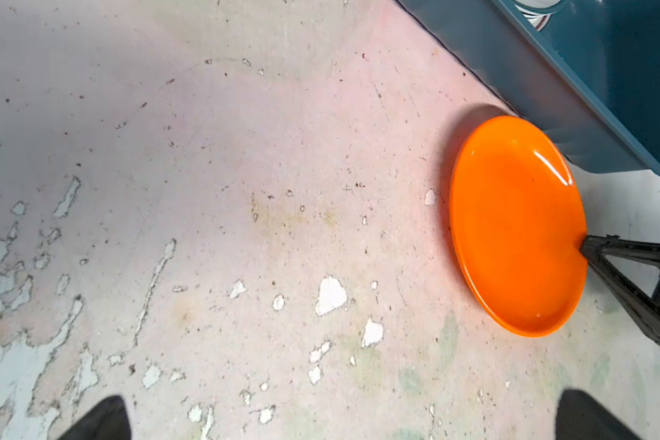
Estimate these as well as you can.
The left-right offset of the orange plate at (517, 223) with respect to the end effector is 14.3 centimeters right.
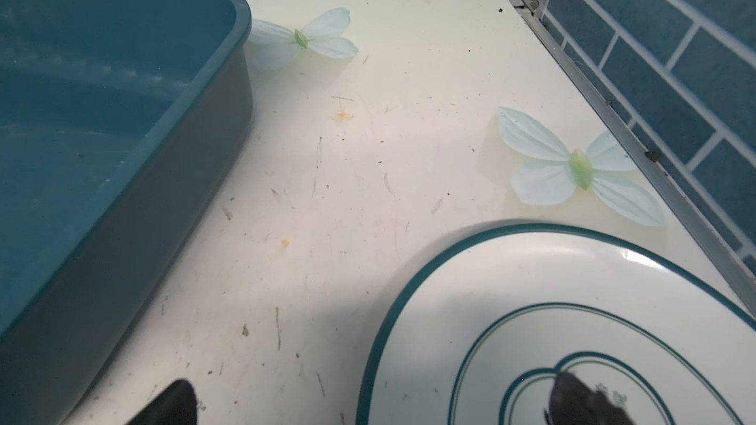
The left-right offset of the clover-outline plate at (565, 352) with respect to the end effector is 9.1 centimeters right.
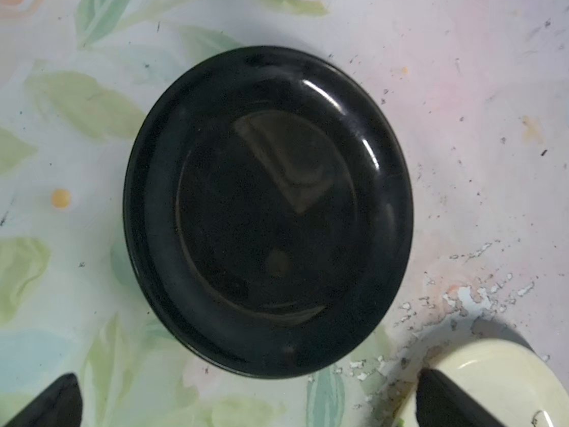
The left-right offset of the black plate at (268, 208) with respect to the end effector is 1.3 centimeters right.
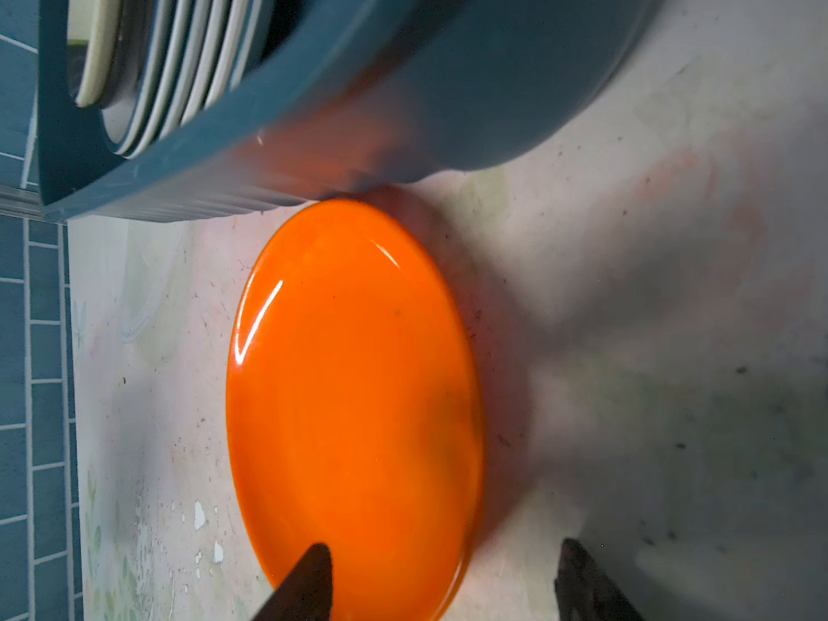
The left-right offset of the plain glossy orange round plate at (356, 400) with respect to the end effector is 2.9 centimeters left.
